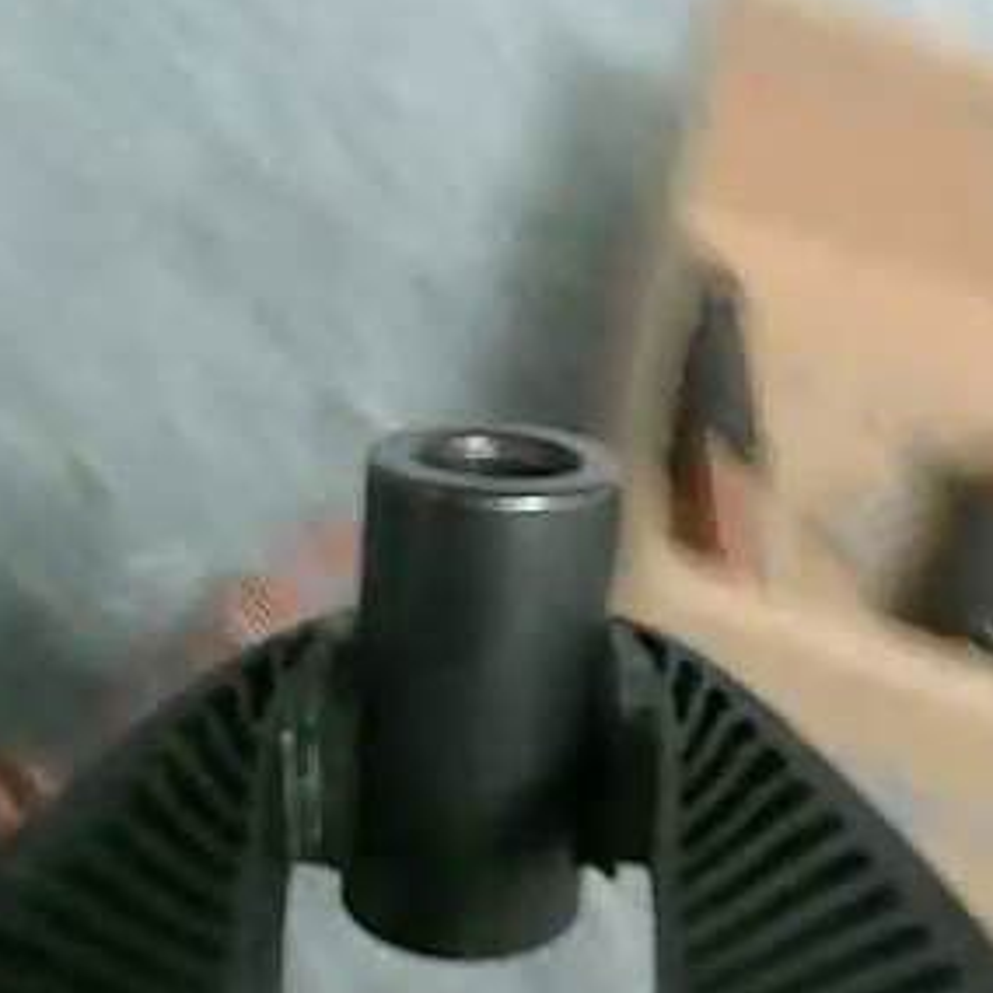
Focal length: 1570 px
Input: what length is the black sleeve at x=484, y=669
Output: roughly 40 mm
